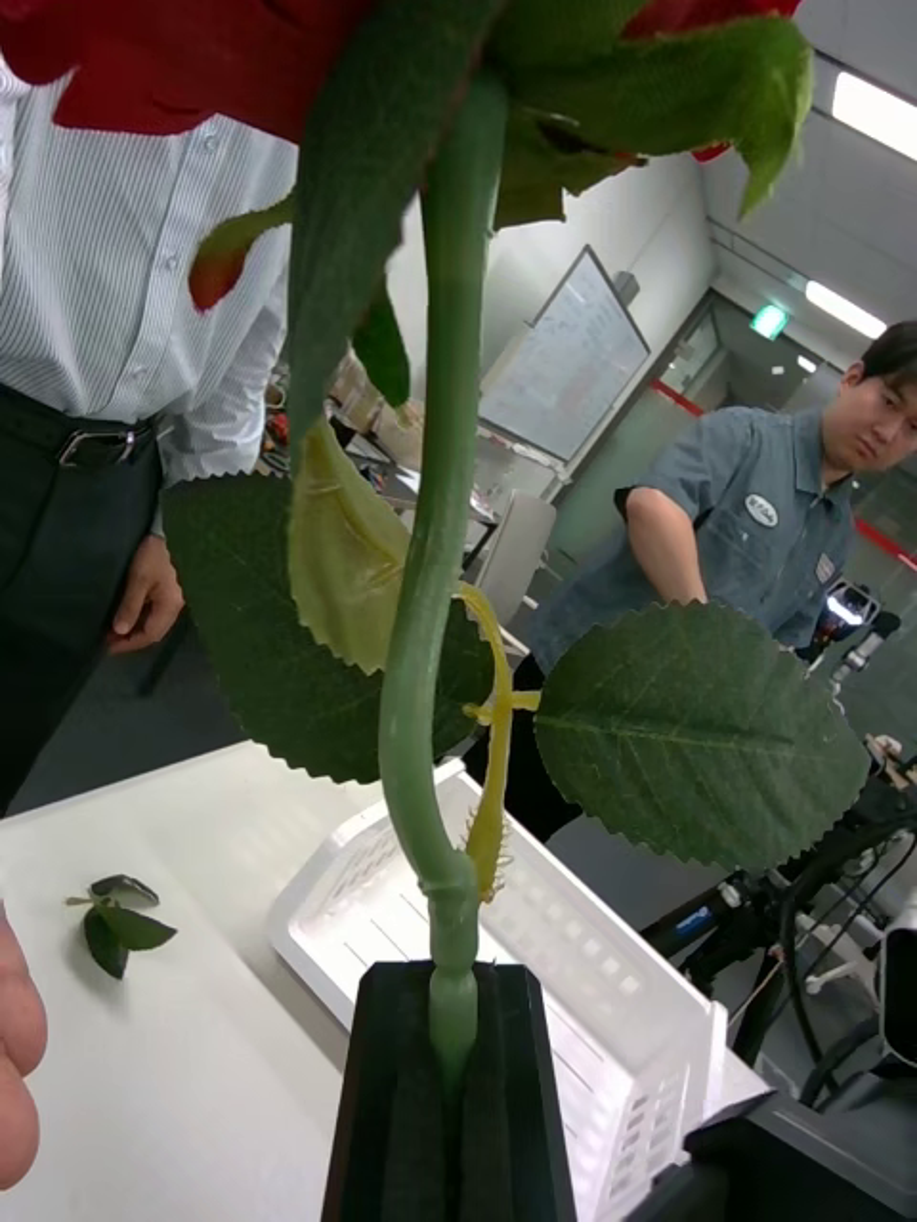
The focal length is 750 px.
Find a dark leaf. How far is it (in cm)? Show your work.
Location: (100, 940)
Edge pixels: (85, 918), (123, 973)
Size in the image = √((123 - 85)² + (973 - 918)²) = 67 px
Actual size ≈ 4.7 cm
Distance = focal length · actual size / size in the image = 750 · 4.7 / 67 = 52.6 cm
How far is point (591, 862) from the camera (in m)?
2.867
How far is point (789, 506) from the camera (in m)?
1.252
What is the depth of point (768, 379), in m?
5.666
